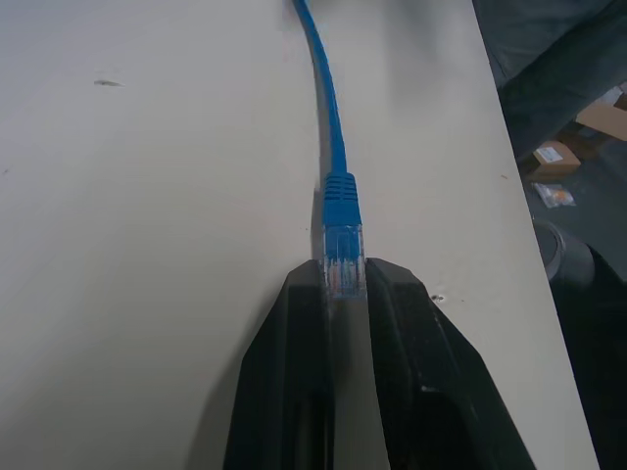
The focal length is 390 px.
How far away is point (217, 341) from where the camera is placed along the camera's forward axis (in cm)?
9.4

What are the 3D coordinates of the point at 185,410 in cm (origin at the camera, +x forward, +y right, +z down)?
(8.5, -2.8, 3.9)

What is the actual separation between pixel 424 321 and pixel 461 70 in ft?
0.647

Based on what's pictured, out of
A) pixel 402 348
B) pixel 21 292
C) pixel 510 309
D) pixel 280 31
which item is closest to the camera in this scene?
pixel 402 348

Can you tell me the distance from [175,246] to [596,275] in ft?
1.015

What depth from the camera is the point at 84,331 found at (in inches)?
3.50

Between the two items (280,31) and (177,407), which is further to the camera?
(280,31)

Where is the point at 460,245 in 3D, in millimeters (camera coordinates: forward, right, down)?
(134, 52, 3)

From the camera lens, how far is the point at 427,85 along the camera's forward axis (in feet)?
0.647

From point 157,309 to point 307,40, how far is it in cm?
15.2

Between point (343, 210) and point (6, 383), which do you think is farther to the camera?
point (343, 210)

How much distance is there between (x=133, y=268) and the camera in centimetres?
10.0

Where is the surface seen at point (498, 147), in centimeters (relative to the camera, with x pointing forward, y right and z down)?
(18.2, 8.8, -4.3)

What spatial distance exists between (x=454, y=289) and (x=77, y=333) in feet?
0.344

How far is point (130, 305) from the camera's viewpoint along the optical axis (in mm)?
94

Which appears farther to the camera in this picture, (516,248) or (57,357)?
(516,248)

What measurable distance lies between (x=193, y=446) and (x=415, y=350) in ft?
0.175

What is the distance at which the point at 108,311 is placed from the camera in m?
0.093

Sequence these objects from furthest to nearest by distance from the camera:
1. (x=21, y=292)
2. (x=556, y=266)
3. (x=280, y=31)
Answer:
(x=556, y=266)
(x=280, y=31)
(x=21, y=292)

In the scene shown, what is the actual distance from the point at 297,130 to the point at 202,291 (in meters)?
0.074

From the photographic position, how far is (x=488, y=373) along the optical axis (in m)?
0.063

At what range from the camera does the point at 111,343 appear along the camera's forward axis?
8.9cm

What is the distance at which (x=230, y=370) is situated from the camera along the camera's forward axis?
9.2cm
